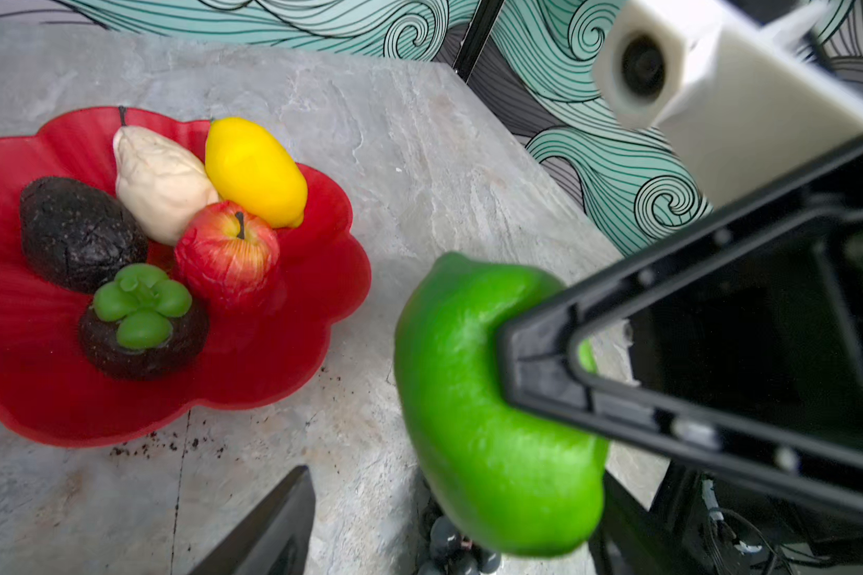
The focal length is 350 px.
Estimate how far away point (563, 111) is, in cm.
68.0
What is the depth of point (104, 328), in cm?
19.1
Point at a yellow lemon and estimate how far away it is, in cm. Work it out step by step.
Pixel: (254, 173)
Endpoints: (238, 204), (276, 139)
Size in pixels = √((276 - 238)² + (204 - 139)²) = 75 px
Real size ≈ 5.5 cm
Depth = focal length × real size / size in pixels = 350 × 5.5 / 75 = 25.7 cm
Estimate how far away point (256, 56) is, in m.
0.472
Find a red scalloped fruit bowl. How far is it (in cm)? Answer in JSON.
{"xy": [52, 397], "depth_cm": 17.8}
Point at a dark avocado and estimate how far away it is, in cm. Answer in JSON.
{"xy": [83, 236], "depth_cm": 21.0}
